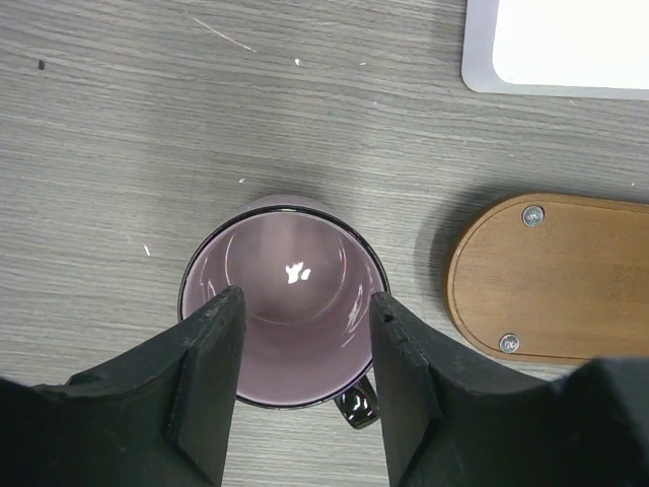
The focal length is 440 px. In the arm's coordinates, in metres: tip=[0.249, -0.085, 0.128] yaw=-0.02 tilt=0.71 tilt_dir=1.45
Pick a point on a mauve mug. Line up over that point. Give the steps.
Mauve mug: pixel (285, 251)
Where the gripper would land: (293, 253)
Gap right in the image ≈ -0.005 m
Gap up in the image ≈ 0.001 m
Image right, in the arm's axes = (cos(yaw), sin(yaw)) = (cos(-0.02), sin(-0.02)) = (1.000, -0.020)
Image up, in the arm's axes = (-sin(yaw), cos(yaw)) = (0.020, 1.000)
Move = gap right × image right + gap up × image up = -0.005 × (1.000, -0.020) + 0.001 × (0.020, 1.000) = (-0.005, 0.001) m
Target = tip + move = (0.249, -0.085) + (-0.005, 0.001) = (0.244, -0.084) m
Length of the move = √((-0.005)² + 0.001²) = 0.005 m
Lined up before moving (within 0.02 m)? 0.005 < 0.02, so yes
